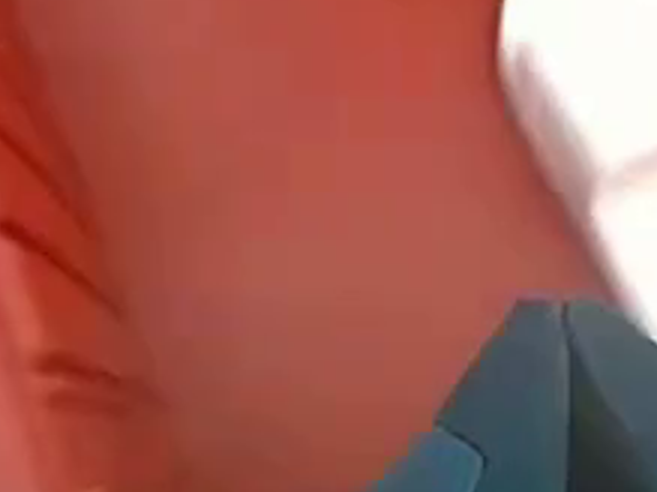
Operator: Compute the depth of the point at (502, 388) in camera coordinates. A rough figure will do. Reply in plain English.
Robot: Somewhere near 8 centimeters.
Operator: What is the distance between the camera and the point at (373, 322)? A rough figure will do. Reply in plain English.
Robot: 41 centimeters.
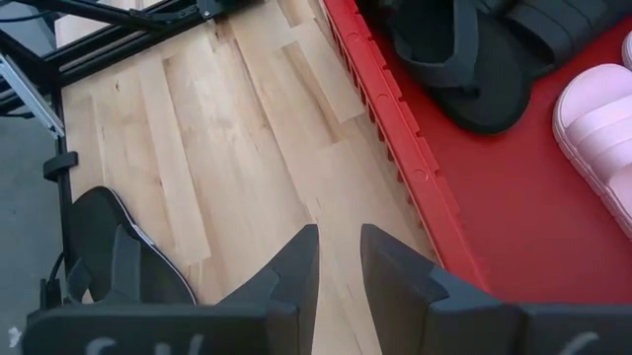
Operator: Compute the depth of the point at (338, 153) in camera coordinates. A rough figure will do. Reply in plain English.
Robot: Somewhere near 44 centimeters.
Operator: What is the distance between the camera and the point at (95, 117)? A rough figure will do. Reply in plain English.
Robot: 55 centimeters.
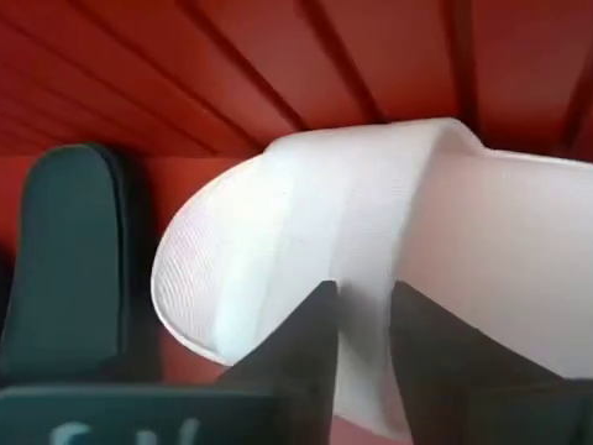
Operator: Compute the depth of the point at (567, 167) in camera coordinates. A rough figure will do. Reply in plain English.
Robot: Somewhere near 12 centimeters.
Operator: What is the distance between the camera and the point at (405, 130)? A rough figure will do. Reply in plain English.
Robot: 12 centimeters.
